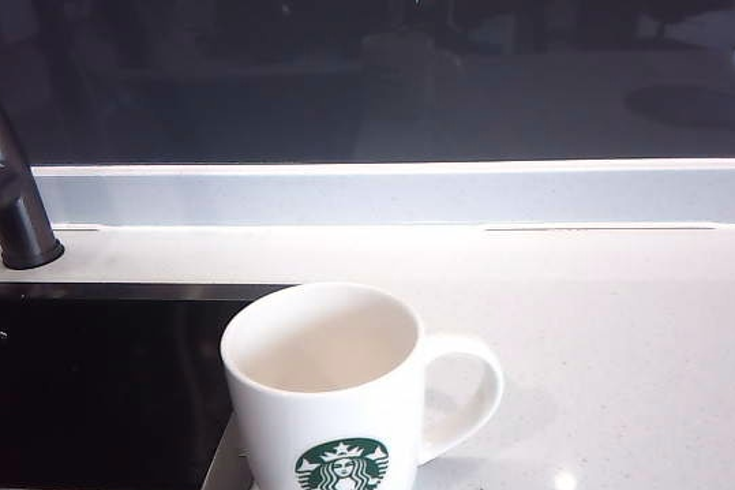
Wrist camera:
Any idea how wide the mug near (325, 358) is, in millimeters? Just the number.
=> 104
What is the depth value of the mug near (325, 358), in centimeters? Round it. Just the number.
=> 31
